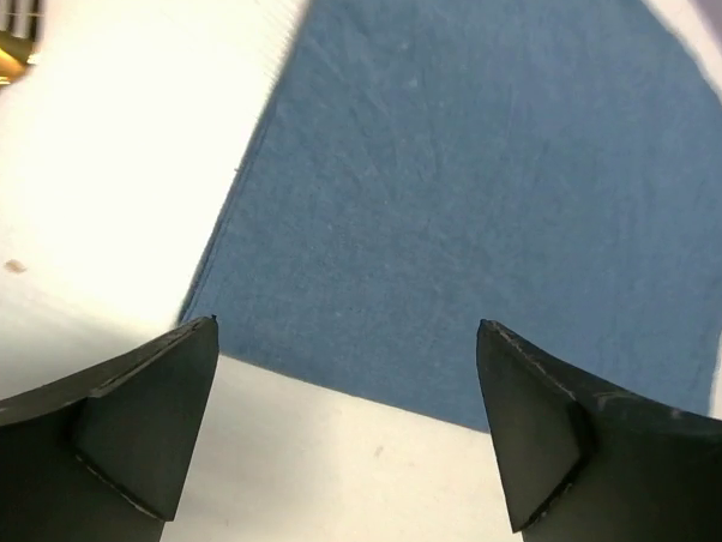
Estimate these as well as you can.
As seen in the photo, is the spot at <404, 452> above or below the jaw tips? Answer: below
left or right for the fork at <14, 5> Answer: left
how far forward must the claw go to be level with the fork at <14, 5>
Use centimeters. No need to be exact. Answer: about 12 centimeters
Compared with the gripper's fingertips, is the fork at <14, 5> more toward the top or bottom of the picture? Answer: top
